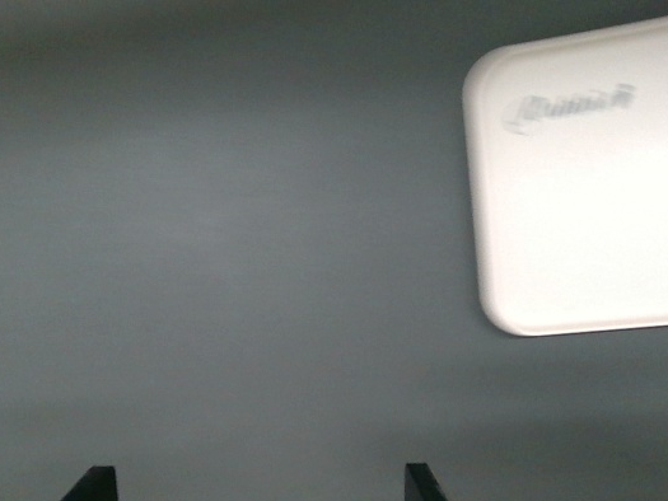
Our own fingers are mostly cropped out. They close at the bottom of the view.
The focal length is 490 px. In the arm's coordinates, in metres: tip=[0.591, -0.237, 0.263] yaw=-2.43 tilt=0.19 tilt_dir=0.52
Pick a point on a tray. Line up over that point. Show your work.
Tray: at (591, 190)
Spot straight below the gripper: (338, 366)
Gap right in the picture ~ 0.197 m
Gap up in the picture ~ 0.138 m
Picture right, in the arm's axes = (cos(yaw), sin(yaw)) = (cos(-2.43), sin(-2.43)) = (-0.757, -0.653)
Picture up, in the arm's axes = (-sin(yaw), cos(yaw)) = (0.653, -0.757)
Move = gap right * picture right + gap up * picture up = 0.197 * (-0.757, -0.653) + 0.138 * (0.653, -0.757) = (-0.059, -0.233) m
New position = tip + move = (0.591, -0.237) + (-0.059, -0.233) = (0.532, -0.470) m
Distance to move = sqrt((-0.059)**2 + (-0.233)**2) = 0.240 m
Lined up before the move (within 0.02 m)? 0.240 >= 0.02, so no
